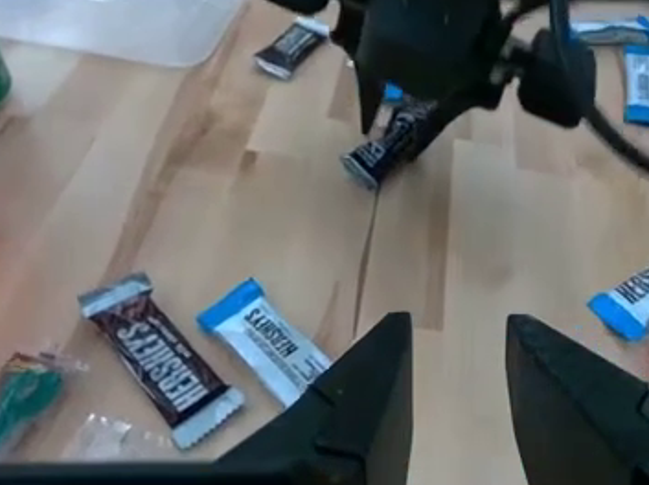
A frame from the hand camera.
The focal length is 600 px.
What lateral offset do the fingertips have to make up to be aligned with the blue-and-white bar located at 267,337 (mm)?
76 millimetres left
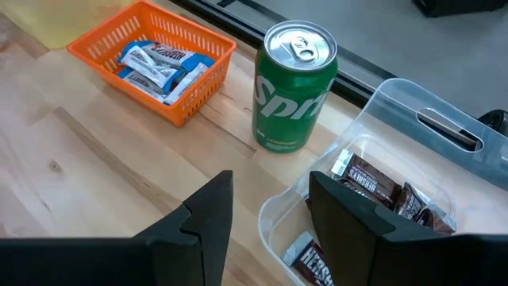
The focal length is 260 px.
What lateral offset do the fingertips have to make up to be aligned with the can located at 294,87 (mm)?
19 millimetres right
